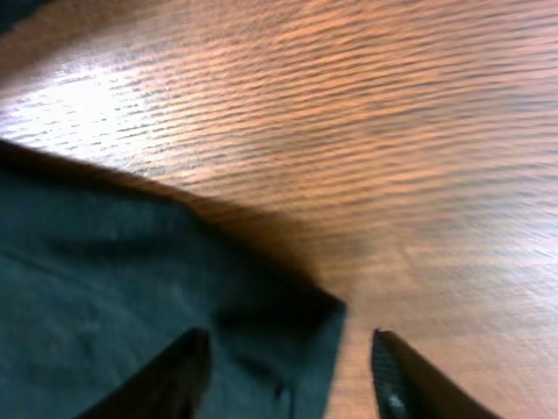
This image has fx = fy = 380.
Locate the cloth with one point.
x=61, y=304
